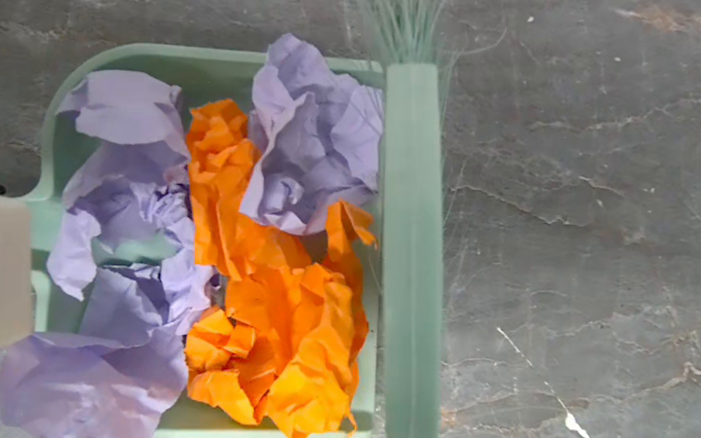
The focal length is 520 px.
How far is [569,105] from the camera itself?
0.801 feet

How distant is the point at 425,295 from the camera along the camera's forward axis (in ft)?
0.267

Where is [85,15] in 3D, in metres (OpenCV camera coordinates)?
(-0.111, -0.080, 0.243)

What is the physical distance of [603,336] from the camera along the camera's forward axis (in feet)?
0.772

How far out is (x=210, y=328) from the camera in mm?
203

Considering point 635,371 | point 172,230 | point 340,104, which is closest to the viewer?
point 340,104

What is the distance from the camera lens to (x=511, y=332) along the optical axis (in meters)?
0.235

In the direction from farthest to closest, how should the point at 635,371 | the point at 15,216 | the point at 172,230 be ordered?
the point at 635,371, the point at 172,230, the point at 15,216

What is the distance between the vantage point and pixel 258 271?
7.41 inches

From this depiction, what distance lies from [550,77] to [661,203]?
79 mm

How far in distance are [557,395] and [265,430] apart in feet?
0.442

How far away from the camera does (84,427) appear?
0.177 meters

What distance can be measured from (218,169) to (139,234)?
44 mm

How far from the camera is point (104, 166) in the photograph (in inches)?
7.70

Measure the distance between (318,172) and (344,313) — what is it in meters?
0.047

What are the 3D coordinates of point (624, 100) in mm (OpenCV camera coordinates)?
(134, -54, 245)

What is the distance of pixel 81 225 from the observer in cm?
19.4

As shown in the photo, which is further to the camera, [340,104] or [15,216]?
[340,104]

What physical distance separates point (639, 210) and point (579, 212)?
3.1 cm

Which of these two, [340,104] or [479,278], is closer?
[340,104]

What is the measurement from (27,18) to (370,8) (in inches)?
5.72

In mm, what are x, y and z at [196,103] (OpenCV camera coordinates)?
(-60, -42, 221)
